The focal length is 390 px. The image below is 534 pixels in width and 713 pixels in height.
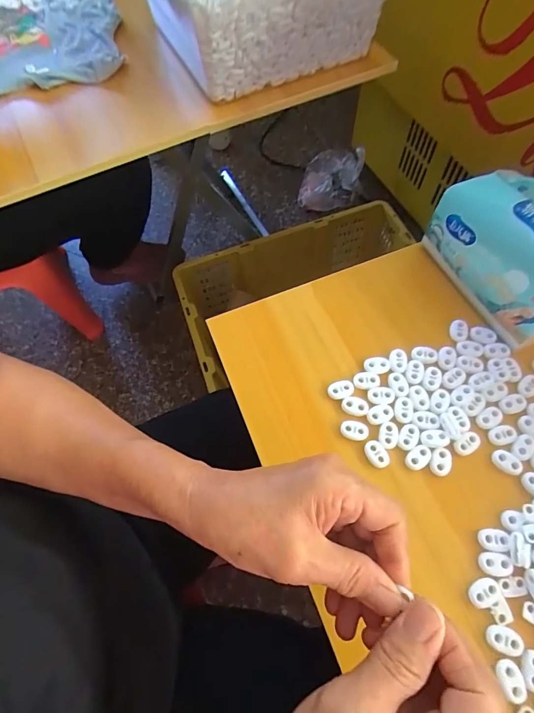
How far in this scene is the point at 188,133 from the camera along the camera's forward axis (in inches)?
19.08

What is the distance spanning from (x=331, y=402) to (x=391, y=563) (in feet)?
0.48

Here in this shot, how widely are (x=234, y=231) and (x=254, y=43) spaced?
2.122 feet

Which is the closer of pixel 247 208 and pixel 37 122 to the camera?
pixel 37 122

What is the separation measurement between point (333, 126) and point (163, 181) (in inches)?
21.63

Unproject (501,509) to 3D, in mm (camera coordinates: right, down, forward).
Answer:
(179, 117, 295)

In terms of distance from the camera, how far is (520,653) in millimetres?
254

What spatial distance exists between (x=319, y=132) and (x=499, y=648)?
129.2cm

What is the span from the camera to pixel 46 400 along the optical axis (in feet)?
0.93

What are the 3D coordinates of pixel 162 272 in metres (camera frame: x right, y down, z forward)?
(-0.252, -0.203, 0.932)

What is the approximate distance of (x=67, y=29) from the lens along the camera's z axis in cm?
61.4

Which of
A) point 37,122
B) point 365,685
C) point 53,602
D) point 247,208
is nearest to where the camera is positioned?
point 365,685

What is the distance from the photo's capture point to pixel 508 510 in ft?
0.96

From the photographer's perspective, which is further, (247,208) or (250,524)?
(247,208)

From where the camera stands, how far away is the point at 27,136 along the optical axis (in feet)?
1.72

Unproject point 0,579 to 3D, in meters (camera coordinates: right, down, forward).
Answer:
(-0.145, 0.121, 0.211)

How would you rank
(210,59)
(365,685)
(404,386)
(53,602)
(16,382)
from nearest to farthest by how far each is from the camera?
(365,685)
(53,602)
(16,382)
(404,386)
(210,59)

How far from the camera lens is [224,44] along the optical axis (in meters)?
0.45

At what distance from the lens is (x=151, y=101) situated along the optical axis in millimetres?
534

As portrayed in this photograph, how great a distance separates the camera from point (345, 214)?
2.615 ft

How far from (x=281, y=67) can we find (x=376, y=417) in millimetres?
478

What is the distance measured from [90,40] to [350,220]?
1.753ft

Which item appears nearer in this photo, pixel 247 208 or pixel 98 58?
pixel 98 58
